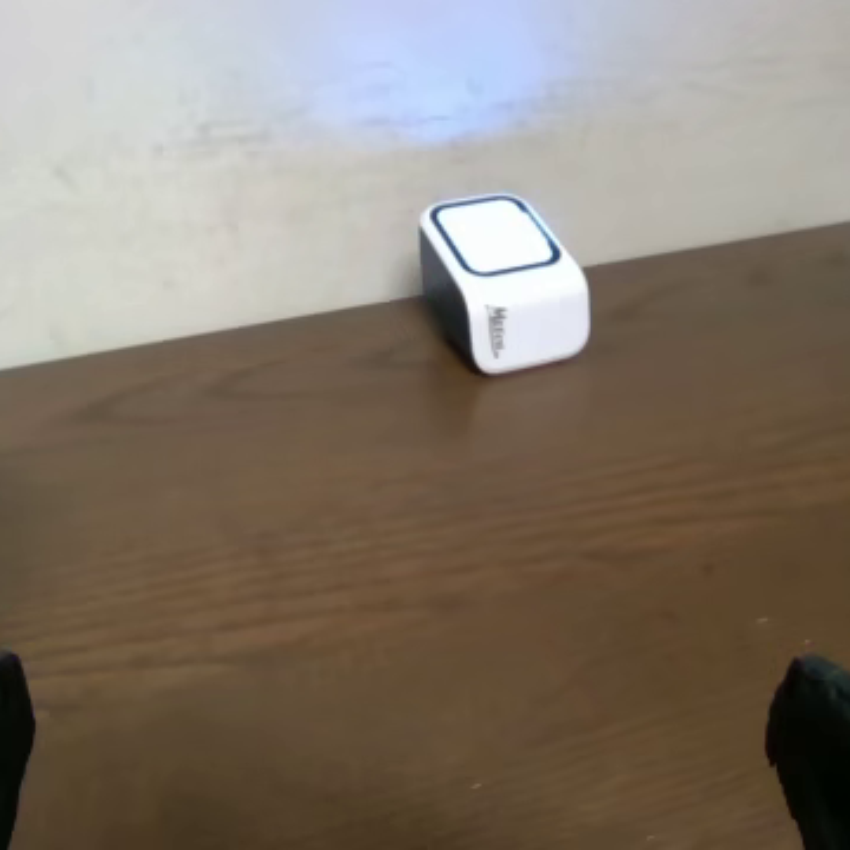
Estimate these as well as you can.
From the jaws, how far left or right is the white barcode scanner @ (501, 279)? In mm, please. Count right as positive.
68
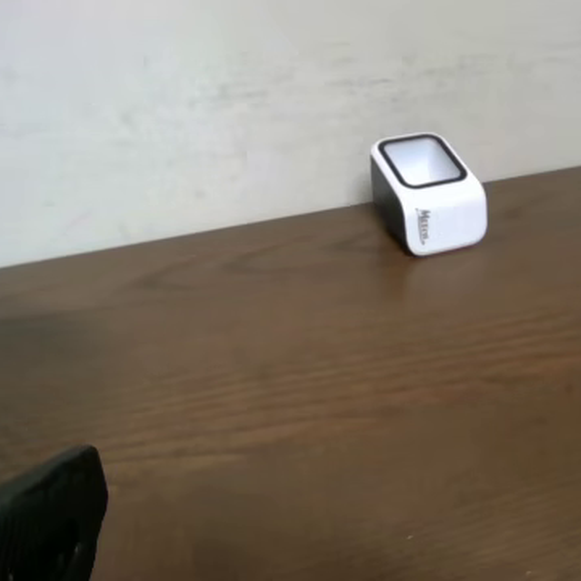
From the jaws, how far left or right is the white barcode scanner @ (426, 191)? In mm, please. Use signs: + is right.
68
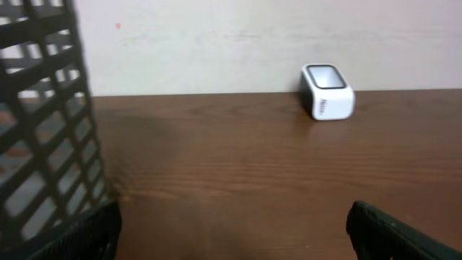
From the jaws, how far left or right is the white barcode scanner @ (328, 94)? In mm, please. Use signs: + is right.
192
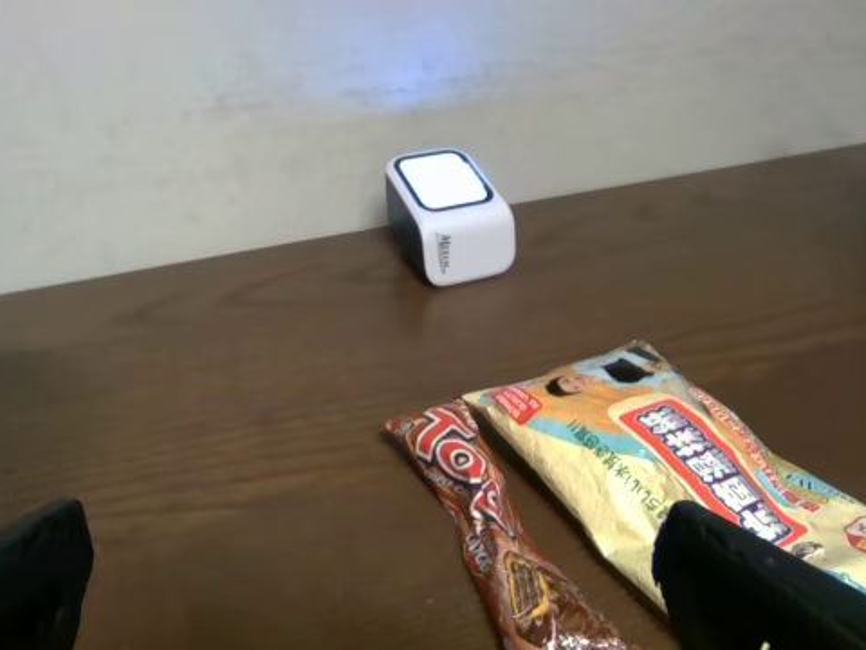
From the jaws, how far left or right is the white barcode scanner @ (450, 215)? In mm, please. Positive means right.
68
